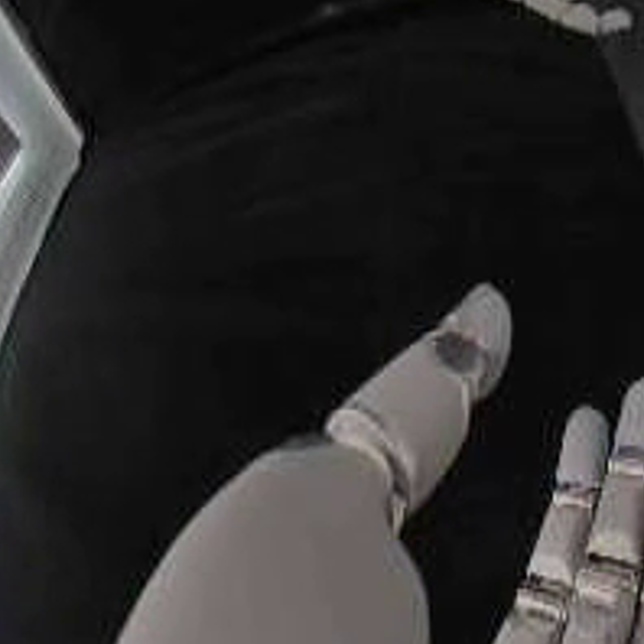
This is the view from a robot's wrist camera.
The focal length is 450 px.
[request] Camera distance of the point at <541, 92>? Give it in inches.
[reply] 39.0
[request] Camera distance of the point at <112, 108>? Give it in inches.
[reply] 73.4
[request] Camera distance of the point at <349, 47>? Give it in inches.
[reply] 55.3
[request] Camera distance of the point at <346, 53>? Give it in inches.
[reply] 54.6
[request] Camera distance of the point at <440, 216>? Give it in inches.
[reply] 34.4
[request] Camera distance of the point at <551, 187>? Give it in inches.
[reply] 32.2
